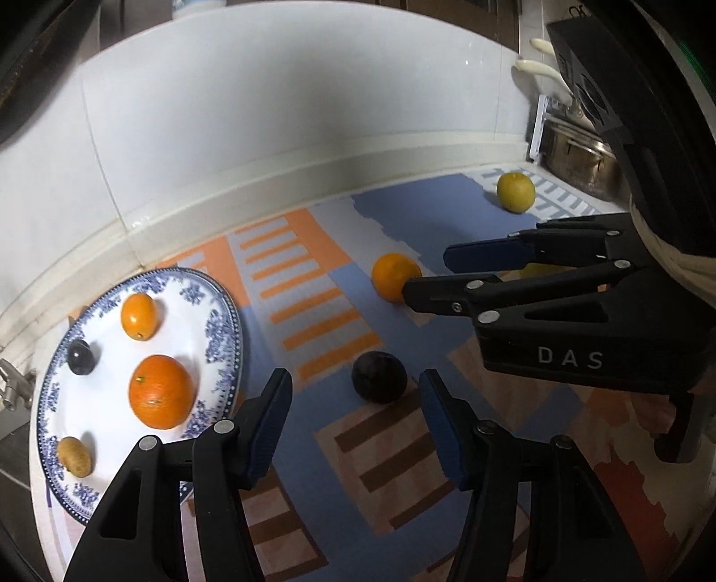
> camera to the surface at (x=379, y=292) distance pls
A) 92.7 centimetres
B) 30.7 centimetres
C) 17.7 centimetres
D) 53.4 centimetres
C)
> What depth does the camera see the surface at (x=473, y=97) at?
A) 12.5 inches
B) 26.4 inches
A)
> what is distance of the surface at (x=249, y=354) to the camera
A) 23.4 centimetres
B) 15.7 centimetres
B)
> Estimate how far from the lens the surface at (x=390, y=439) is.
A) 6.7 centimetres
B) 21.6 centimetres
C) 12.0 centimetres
C)
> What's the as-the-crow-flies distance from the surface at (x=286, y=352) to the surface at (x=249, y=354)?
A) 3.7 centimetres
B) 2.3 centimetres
B)
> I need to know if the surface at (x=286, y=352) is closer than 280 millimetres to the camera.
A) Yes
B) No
A)
